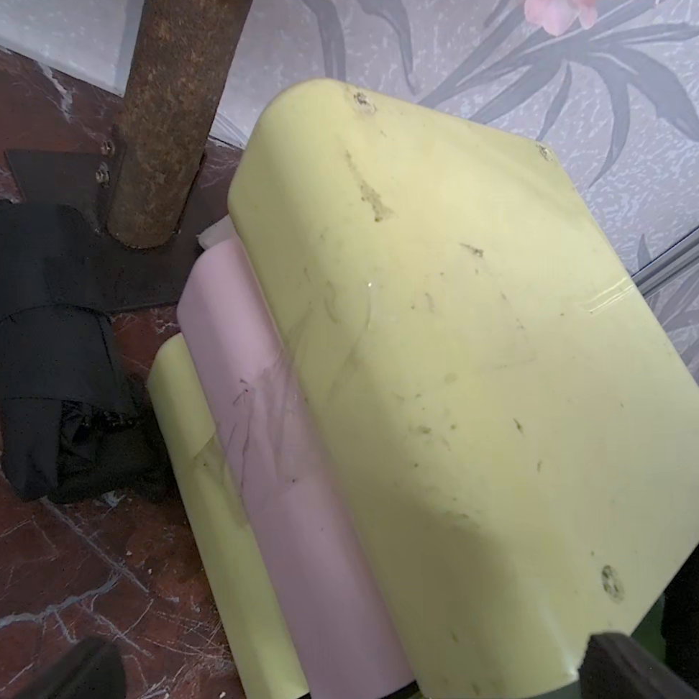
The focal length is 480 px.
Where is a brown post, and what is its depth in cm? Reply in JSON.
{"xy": [198, 0], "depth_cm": 24.3}
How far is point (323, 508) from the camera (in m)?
0.18
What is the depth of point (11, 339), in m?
0.26
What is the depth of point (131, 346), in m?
0.34
